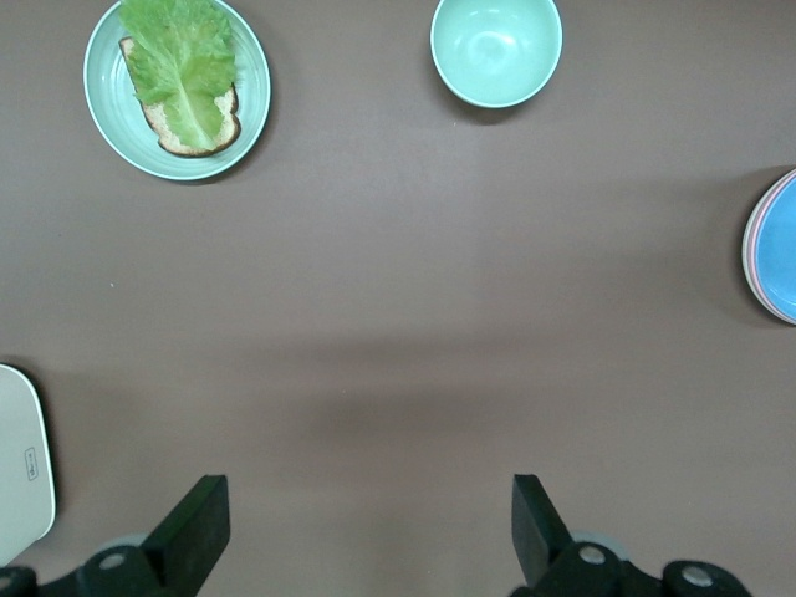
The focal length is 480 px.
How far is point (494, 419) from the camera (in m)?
0.603
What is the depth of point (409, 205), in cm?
56.2
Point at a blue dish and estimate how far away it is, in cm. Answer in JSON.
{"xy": [495, 49], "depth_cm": 52.8}
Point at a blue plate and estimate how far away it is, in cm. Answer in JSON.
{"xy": [117, 115], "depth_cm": 53.3}
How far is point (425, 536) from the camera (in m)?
0.626
